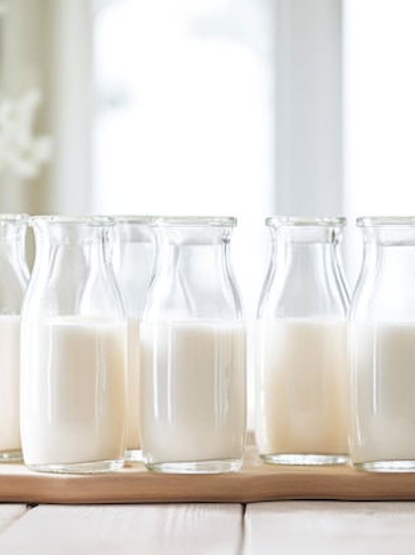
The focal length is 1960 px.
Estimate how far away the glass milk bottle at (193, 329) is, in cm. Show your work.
Opposite edges: (193, 216), (193, 473)
Actual size ≈ 14.1 cm
Size in the image = 473 - 216 = 257 px
Depth = focal length × actual size / size in the image = 1960 × 14.1 / 257 = 107.5 cm
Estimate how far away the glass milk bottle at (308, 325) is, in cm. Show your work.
Opposite edges: (302, 218), (302, 464)
Actual size ≈ 13.9 cm
Size in the image = 464 - 218 = 246 px
Depth = focal length × actual size / size in the image = 1960 × 13.9 / 246 = 110.7 cm
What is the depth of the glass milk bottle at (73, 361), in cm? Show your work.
Opposite edges: (73, 216), (73, 473)
Actual size ≈ 14.1 cm
Size in the image = 473 - 216 = 257 px
Depth = focal length × actual size / size in the image = 1960 × 14.1 / 257 = 107.5 cm
